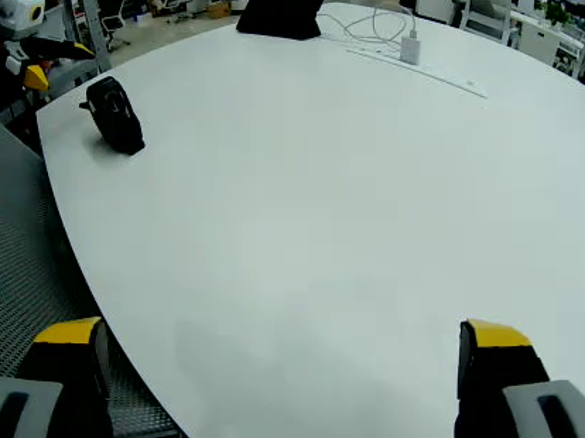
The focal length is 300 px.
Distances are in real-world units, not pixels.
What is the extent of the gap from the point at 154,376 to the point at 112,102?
295 millimetres

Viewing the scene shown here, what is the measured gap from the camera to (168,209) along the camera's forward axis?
0.862ft

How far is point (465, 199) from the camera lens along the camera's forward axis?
261 millimetres

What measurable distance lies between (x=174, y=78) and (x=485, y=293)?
0.557 meters

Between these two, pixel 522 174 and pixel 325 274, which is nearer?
pixel 325 274

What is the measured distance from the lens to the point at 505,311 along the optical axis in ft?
0.603

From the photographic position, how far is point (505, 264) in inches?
8.27

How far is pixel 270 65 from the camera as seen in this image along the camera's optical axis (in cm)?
48.5

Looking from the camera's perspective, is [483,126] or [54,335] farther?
[483,126]

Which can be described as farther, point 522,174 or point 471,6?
point 471,6

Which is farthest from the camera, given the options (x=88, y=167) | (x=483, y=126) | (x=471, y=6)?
(x=471, y=6)

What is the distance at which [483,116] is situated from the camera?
1.204 feet

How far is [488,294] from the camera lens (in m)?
0.195

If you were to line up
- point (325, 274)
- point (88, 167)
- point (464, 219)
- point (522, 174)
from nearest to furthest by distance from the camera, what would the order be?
point (325, 274)
point (464, 219)
point (522, 174)
point (88, 167)

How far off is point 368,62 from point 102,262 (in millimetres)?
520

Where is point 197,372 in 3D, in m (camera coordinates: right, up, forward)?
(-0.059, -0.101, 0.169)

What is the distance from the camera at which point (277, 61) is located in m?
0.499

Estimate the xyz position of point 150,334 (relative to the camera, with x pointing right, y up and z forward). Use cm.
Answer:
(-9.8, -8.4, 18.5)

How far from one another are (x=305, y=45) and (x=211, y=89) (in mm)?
261

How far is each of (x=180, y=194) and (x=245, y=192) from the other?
0.065 meters

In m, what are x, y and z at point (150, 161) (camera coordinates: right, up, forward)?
(-0.162, 0.063, 0.312)

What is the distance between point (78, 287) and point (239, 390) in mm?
185

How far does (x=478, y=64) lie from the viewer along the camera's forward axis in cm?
52.2
